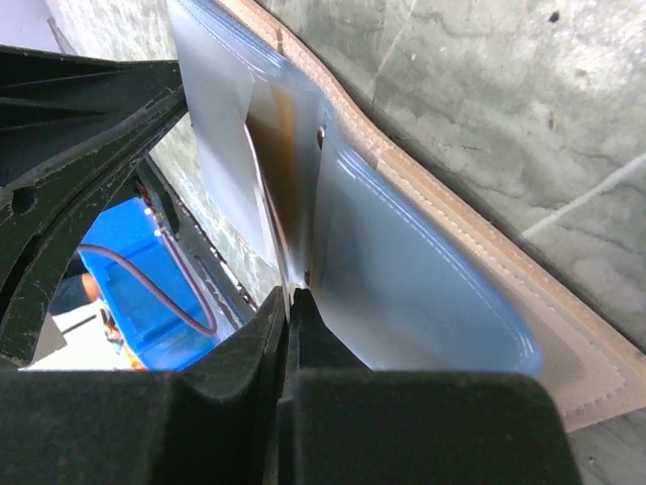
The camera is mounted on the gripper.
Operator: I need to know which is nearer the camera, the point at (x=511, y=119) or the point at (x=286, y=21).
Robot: The point at (x=511, y=119).
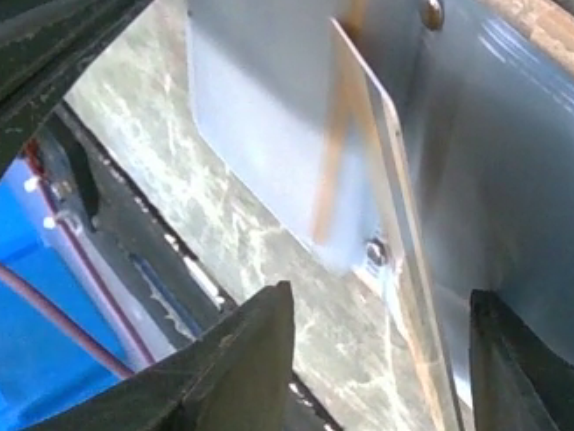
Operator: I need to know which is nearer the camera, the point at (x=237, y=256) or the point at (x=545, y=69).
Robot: The point at (x=545, y=69).
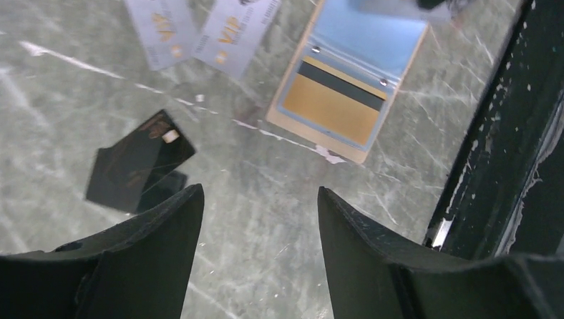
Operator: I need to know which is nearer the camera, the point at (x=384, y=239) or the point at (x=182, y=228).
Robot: The point at (x=384, y=239).
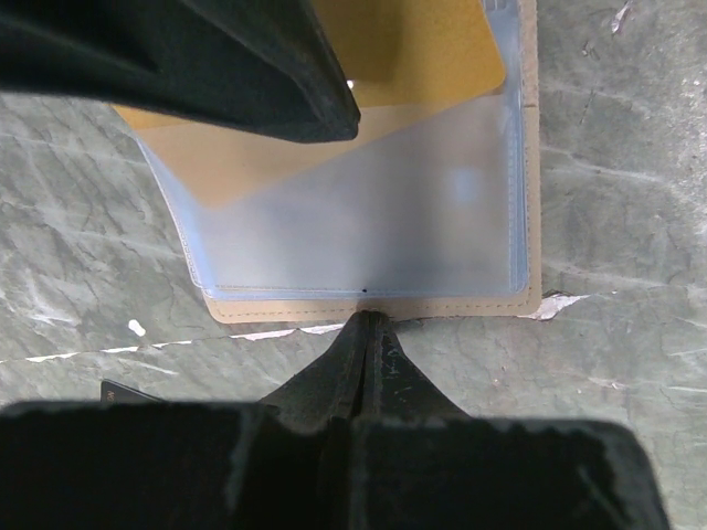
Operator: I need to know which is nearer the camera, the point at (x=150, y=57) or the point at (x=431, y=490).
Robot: The point at (x=431, y=490).
